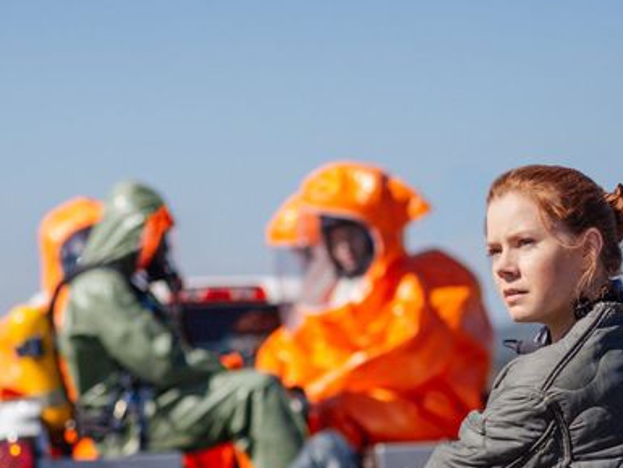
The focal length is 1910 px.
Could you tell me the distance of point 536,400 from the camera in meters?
3.09

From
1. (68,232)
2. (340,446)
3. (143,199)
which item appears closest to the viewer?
(340,446)

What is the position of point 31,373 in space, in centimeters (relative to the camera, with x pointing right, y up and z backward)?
(-107, -53, -723)

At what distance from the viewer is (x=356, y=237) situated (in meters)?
8.33

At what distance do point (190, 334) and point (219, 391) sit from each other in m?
2.02

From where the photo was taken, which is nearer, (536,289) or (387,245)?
(536,289)

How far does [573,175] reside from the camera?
3.27m

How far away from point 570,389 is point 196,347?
579 cm

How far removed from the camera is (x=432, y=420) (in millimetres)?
7490

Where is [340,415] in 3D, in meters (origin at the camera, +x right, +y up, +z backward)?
(0.11, -0.70, -7.38)

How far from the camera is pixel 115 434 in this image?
6991mm

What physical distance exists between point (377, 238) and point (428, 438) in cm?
99

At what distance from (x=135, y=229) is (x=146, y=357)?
1.75ft

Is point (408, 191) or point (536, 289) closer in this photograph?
point (536, 289)

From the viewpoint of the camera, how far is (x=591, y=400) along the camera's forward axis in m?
3.08

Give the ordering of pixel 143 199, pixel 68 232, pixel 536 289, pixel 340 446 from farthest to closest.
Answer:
pixel 68 232 → pixel 143 199 → pixel 340 446 → pixel 536 289

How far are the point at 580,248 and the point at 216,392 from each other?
372 centimetres

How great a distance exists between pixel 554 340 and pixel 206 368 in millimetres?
3724

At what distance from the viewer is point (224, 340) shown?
29.2ft

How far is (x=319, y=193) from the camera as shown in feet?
26.8

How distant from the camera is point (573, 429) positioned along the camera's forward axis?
10.1 ft

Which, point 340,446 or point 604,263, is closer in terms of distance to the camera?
point 604,263

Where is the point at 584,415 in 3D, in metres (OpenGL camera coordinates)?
(0.44, -0.29, -3.08)
